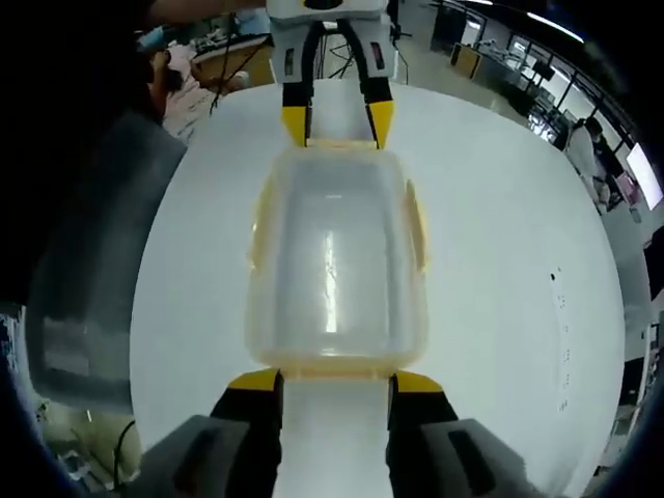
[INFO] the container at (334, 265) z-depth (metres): 0.17
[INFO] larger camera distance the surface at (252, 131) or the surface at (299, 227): surface at (252, 131)
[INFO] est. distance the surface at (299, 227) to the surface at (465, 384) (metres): 0.22
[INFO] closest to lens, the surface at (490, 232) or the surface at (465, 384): surface at (465, 384)
